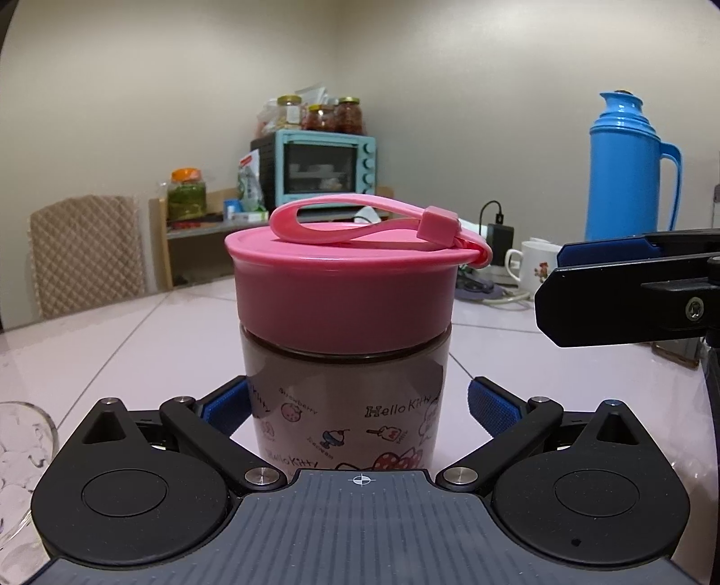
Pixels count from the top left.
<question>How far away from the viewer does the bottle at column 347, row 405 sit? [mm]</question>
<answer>102</answer>
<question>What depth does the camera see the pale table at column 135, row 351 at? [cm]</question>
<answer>30.8</answer>
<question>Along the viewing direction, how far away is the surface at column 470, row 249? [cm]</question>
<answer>10.4</answer>
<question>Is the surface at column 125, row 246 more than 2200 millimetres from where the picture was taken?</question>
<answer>No.</answer>
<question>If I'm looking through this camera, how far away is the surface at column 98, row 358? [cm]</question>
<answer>28.3</answer>
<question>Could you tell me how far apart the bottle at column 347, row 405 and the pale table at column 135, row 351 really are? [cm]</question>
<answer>31.8</answer>
